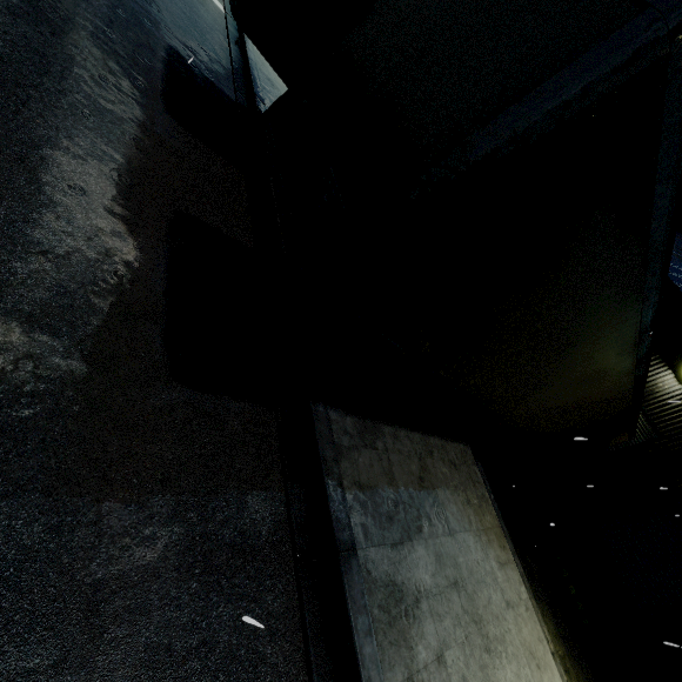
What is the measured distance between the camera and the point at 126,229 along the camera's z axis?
14.3 feet

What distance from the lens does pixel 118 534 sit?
110 inches

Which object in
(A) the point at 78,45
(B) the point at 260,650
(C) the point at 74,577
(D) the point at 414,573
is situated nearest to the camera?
(C) the point at 74,577

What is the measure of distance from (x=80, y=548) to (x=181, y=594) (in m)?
0.85

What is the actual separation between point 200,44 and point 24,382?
9.61 meters

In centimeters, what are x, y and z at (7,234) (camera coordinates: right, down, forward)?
(-290, -92, 330)

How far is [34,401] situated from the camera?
282cm

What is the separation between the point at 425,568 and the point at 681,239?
15.8 meters

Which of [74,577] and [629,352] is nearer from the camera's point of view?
[74,577]

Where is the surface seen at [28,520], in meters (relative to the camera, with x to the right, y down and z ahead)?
(-2.06, 1.19, 2.46)

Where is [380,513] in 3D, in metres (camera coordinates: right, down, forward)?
(0.52, 2.28, 4.91)

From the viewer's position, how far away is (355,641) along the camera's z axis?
359 centimetres

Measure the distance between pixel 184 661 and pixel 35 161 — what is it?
478 cm

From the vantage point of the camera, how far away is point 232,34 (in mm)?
11093

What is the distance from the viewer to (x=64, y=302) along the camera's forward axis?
133 inches

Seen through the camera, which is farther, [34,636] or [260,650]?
[260,650]

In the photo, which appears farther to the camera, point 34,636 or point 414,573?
point 414,573

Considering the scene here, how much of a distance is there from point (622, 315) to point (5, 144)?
714 centimetres

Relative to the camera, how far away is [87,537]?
265cm

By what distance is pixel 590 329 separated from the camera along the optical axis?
4947 mm

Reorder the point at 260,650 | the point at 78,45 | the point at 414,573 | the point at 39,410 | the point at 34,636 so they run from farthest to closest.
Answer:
the point at 78,45 → the point at 414,573 → the point at 260,650 → the point at 39,410 → the point at 34,636

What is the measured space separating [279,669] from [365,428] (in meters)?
3.03

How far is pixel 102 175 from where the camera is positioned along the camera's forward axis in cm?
451
